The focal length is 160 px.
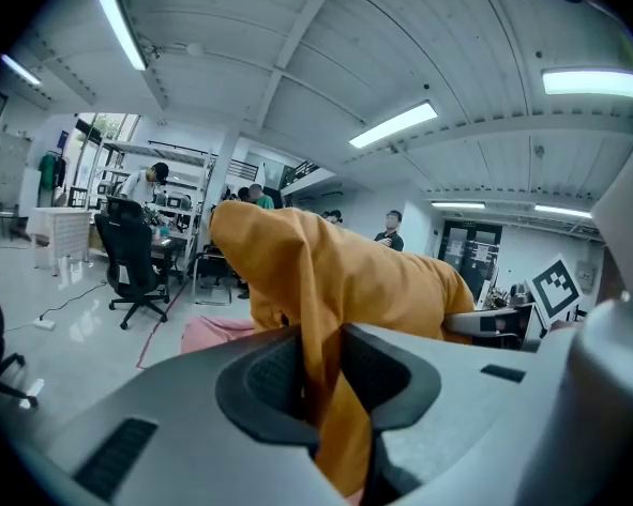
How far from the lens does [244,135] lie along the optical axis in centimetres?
247.0

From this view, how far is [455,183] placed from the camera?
102.78 inches

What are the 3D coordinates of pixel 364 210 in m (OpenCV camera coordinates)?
(1.364, -1.221, 4.373)

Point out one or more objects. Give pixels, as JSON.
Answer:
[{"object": "orange fabric", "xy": [323, 299]}]

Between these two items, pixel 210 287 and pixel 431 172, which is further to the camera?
pixel 431 172

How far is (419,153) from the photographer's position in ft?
7.25

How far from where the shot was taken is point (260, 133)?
2.52 m

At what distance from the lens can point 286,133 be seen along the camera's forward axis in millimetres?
2668

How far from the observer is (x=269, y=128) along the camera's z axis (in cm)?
255.0

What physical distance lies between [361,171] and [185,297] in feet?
13.72

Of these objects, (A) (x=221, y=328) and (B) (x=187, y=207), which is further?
(B) (x=187, y=207)

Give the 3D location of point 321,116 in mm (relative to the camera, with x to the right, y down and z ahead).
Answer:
(57, -2090, 2008)

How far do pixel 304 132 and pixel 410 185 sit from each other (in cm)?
265.1

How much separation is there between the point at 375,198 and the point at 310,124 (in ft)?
8.48

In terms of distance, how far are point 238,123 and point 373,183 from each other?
344.9 centimetres

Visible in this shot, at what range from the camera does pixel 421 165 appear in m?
2.52

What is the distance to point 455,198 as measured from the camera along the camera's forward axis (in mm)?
2916

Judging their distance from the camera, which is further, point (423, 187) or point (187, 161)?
point (423, 187)
